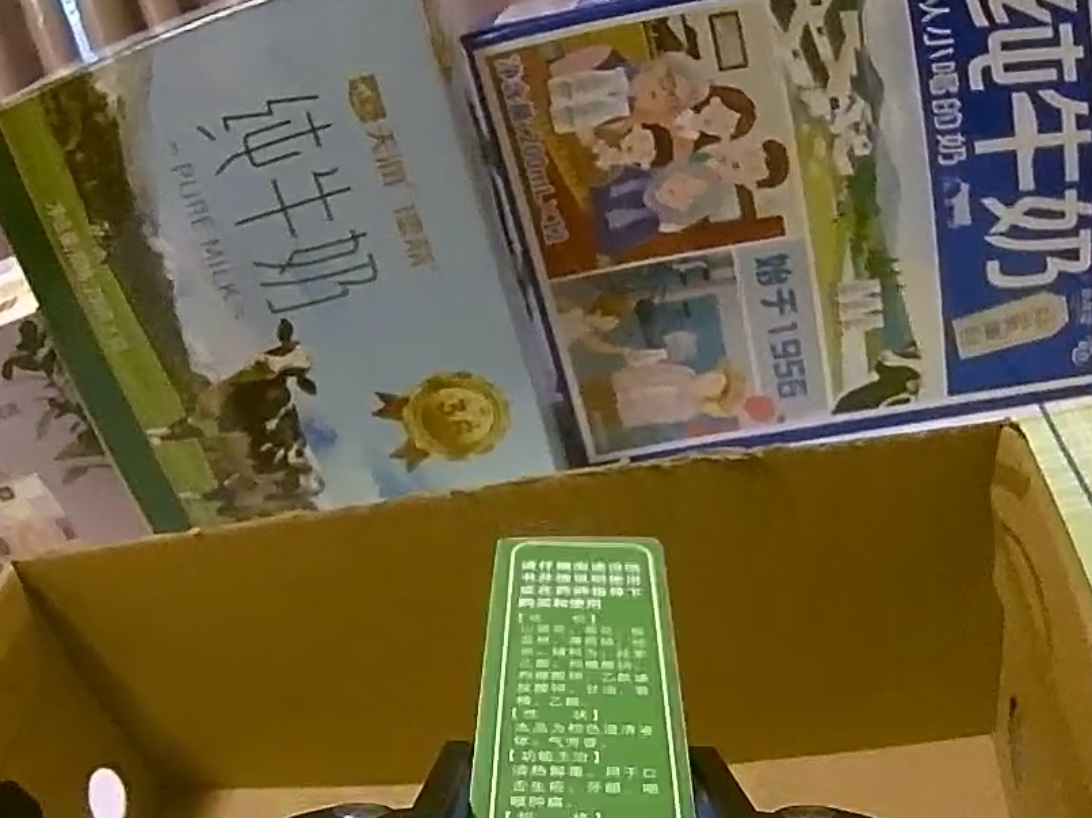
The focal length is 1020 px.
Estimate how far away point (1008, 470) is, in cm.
24.6
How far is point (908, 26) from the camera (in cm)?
37.3
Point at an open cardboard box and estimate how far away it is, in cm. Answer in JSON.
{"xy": [258, 634], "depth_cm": 33.0}
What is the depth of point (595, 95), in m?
0.403
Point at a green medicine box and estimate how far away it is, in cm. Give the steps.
Position in the image: (583, 783)
Edges: (469, 787), (697, 803)
Size in the image = √((697 - 469)² + (803 - 787)²) = 229 px
Actual size ≈ 2.7 cm
Distance = focal length · actual size / size in the image = 1020 · 2.7 / 229 = 12.0 cm
